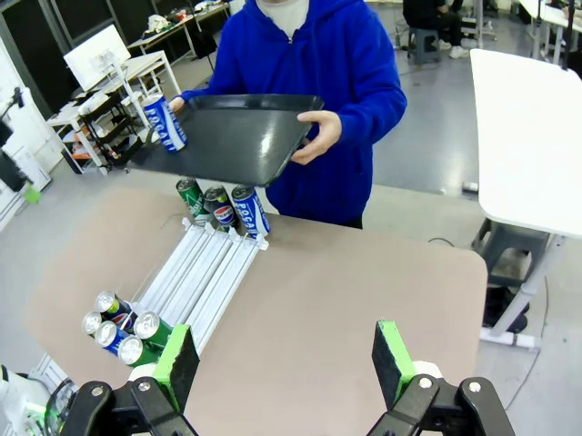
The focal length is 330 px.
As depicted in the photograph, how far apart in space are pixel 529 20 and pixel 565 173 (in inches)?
204.79

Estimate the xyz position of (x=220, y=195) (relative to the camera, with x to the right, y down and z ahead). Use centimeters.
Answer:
(-15.6, -6.5, 71.5)

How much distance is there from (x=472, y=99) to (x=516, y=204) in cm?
237.7

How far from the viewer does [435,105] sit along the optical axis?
251.8 centimetres

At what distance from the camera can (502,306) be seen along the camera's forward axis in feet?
3.960

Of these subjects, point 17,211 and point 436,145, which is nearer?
point 436,145

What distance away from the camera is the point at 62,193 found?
2.955m

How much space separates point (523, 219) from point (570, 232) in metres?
0.131

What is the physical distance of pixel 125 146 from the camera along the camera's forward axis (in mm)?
2967

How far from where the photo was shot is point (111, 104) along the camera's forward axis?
2.583 meters

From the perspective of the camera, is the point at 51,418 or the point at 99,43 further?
the point at 99,43

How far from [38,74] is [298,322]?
436.7 cm

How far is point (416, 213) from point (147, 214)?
1.473 meters

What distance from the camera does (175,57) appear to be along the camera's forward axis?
446.6cm

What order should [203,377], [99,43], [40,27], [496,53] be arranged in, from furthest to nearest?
1. [40,27]
2. [99,43]
3. [496,53]
4. [203,377]

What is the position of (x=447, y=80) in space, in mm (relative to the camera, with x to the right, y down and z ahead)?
(1535, -1423, 2781)

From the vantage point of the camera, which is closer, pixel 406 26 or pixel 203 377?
pixel 203 377

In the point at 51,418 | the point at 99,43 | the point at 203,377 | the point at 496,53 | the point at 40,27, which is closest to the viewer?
the point at 203,377

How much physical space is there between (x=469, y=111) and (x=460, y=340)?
251.2 cm

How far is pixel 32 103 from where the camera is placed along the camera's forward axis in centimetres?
292.0

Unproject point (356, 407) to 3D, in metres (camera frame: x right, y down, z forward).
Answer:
(0.105, 0.299, 0.477)

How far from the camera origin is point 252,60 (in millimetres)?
684

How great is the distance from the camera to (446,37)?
9.909 feet
